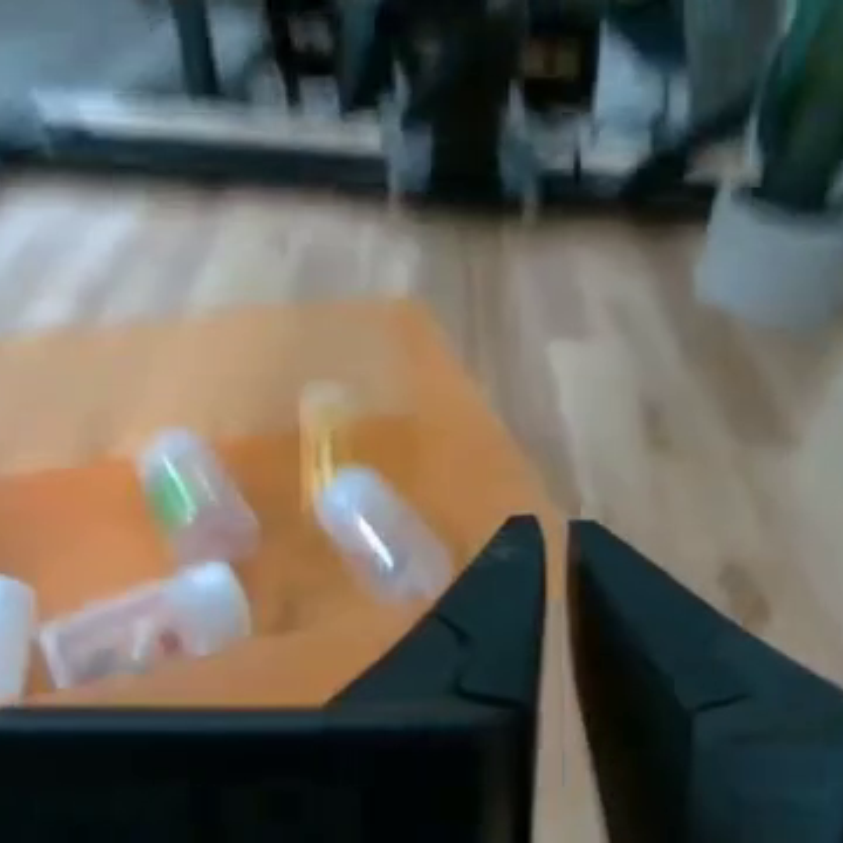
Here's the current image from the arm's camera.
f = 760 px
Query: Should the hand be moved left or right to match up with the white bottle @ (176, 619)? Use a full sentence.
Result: Compared with the jaws, the white bottle @ (176, 619) is off to the left.
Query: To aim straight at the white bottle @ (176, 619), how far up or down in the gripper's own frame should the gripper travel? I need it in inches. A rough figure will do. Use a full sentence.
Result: In the end effector's frame, the white bottle @ (176, 619)'s up/down displacement from the approach line is 4 inches down.
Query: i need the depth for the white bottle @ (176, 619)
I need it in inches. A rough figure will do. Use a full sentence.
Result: Looking through the camera, the white bottle @ (176, 619) is about 10 inches away.
